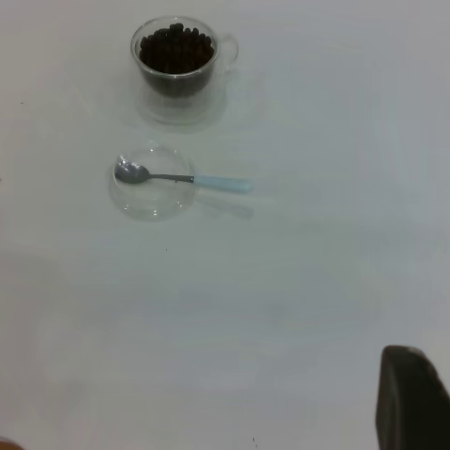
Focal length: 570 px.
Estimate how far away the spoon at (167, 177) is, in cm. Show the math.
Actual size ≈ 13.2 cm
Edges: (114, 167), (246, 193)
Size in pixels = √((246 − 114)² + (193 − 167)²) = 135 px
Depth = focal length × actual size ÷ size in pixels = 570 × 13.2 ÷ 135 = 55.7 cm
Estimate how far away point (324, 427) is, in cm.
44.4
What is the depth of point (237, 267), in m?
0.516
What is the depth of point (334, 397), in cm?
45.7
